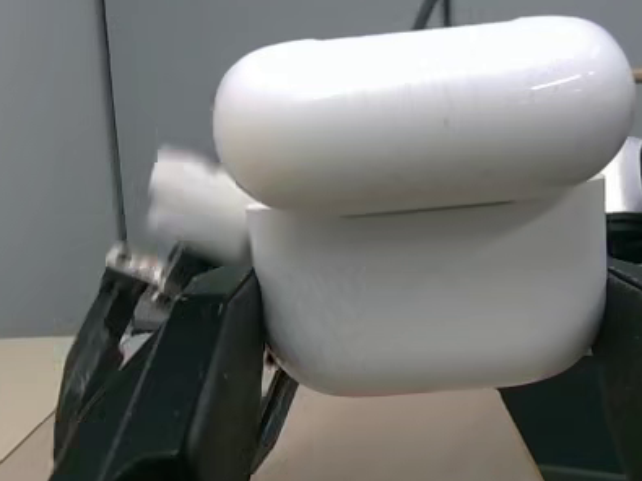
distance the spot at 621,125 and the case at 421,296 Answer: Approx. 3.4 cm
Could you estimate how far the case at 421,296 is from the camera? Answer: Approx. 8.8 cm
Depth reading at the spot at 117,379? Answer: Approx. 6.9 cm
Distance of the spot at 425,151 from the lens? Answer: Approx. 7.4 cm
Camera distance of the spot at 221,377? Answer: Approx. 7.2 cm
